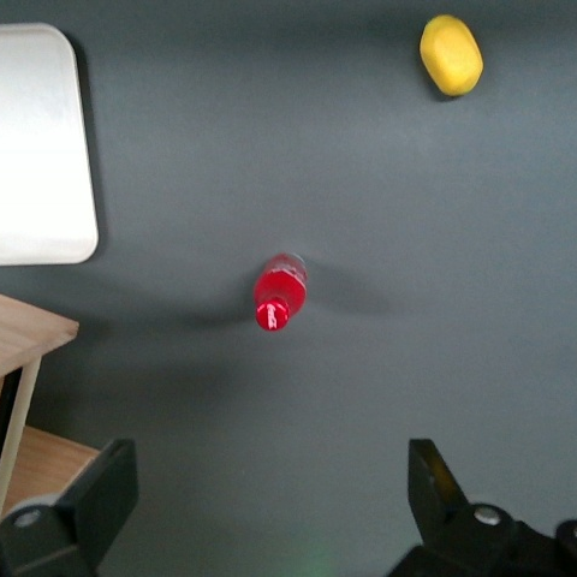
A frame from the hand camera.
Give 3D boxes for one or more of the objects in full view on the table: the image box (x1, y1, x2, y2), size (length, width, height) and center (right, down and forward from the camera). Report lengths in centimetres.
red bottle: [254, 254, 308, 332], [4.4, 4.2, 18.6], [-0.5, -0.9, 48.4] cm

